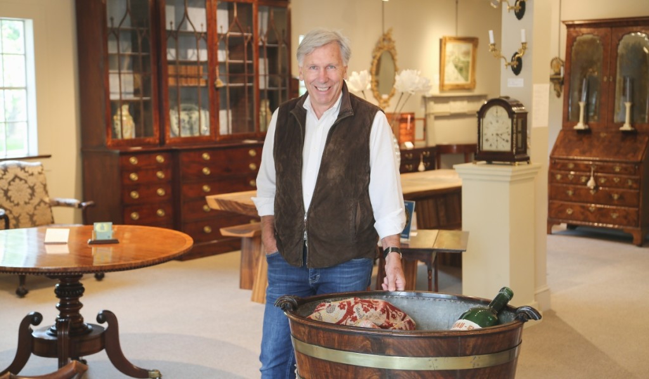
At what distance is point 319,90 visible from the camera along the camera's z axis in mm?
2381

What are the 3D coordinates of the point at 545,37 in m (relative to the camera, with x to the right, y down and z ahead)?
(1.37, -0.94, 4.90)

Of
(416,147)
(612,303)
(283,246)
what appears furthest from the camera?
(416,147)

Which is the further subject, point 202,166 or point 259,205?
point 202,166

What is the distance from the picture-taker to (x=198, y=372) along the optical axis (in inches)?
155

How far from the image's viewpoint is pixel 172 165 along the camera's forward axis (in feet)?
21.7

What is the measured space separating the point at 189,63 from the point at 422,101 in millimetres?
3534

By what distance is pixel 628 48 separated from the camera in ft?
24.5

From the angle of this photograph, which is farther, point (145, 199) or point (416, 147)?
point (416, 147)

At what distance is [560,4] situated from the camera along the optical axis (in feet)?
27.3

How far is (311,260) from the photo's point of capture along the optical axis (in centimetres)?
240

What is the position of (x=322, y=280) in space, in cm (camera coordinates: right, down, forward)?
(-1, 28, 244)

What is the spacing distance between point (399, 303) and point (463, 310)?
0.17m

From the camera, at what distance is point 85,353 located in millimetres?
3715

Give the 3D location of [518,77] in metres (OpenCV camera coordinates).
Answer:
(1.20, -0.69, 4.90)

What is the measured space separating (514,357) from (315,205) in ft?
2.88

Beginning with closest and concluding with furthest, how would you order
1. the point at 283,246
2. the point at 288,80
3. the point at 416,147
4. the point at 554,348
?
the point at 283,246 < the point at 554,348 < the point at 288,80 < the point at 416,147

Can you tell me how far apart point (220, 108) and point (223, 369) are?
3.54 m

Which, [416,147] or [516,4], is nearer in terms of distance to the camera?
[516,4]

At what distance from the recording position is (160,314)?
5.01 metres

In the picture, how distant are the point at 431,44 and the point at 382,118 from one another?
7354 millimetres

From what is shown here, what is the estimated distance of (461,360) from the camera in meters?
1.60

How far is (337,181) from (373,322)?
2.20 ft
